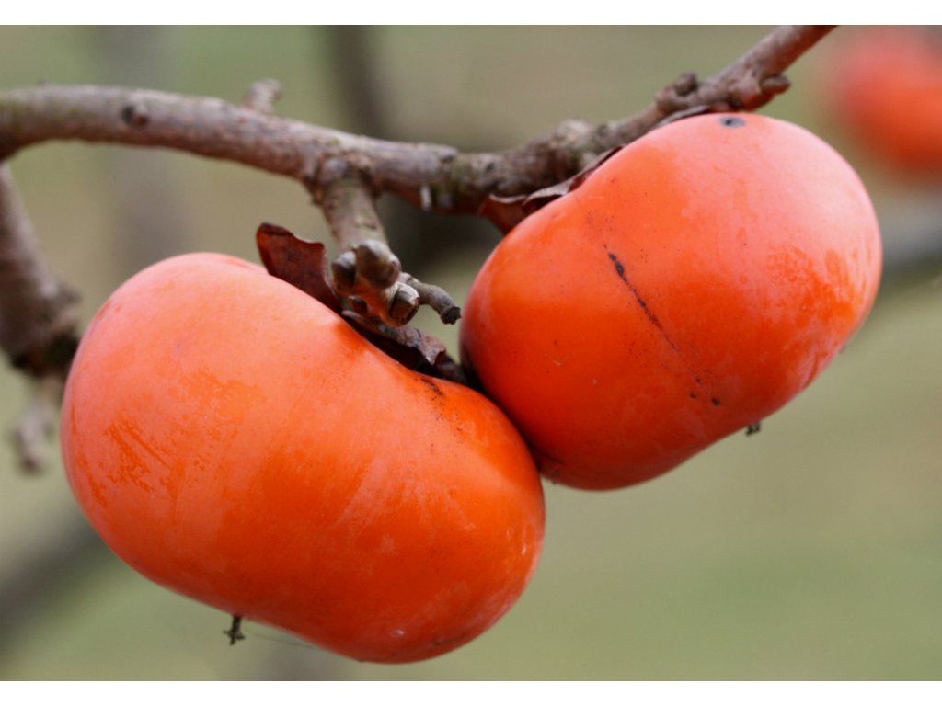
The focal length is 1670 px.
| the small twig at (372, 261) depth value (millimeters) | 232 |
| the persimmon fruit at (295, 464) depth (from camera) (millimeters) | 240 |
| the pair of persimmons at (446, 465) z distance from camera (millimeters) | 250 |
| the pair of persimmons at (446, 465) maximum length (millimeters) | 126 |
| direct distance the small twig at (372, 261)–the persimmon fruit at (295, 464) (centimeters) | 3 |
